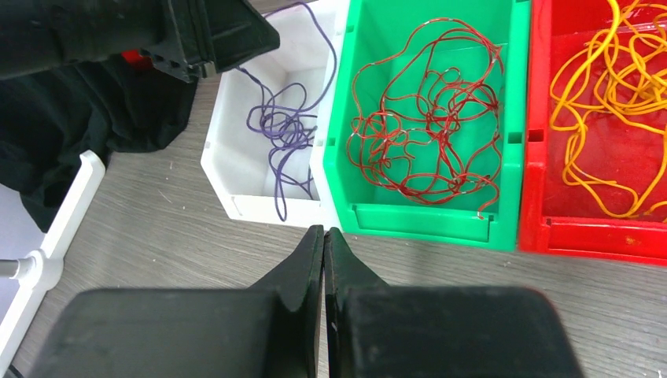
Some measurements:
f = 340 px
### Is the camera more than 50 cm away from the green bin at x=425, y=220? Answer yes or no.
no

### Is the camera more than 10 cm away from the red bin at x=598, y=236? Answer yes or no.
yes

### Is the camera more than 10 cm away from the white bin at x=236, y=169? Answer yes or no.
yes

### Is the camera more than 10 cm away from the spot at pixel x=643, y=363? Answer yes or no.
yes

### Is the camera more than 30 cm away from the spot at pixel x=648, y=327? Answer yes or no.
no

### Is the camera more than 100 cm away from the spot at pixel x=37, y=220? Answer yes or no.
no

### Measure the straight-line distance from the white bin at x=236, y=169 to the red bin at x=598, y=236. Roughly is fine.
27 cm

